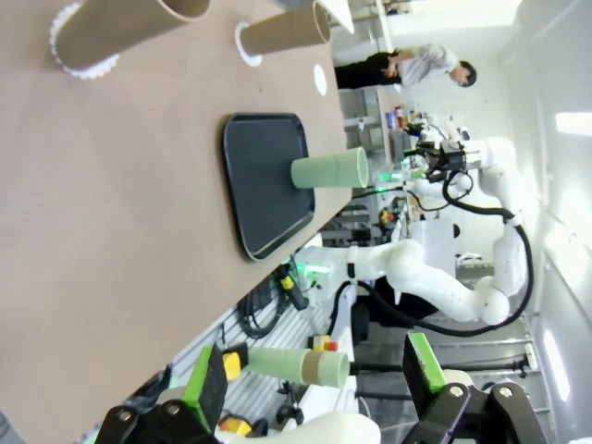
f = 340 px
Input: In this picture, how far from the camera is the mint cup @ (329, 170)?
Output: 69.9 cm.
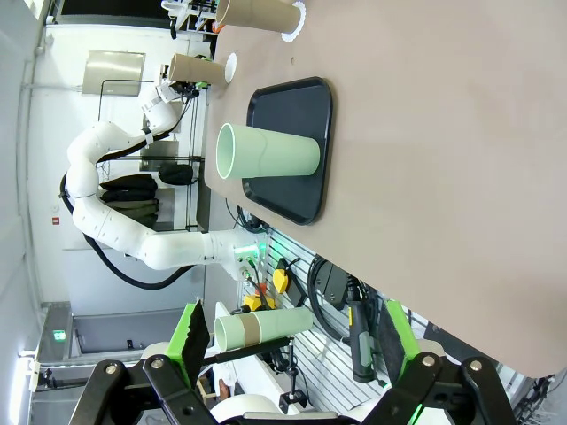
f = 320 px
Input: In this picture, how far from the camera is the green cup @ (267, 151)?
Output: 47.4 cm.
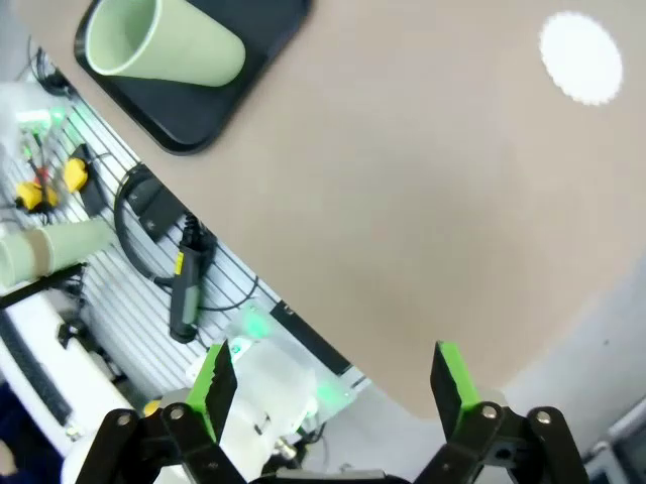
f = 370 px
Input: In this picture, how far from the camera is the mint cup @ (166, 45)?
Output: 22.8 cm.
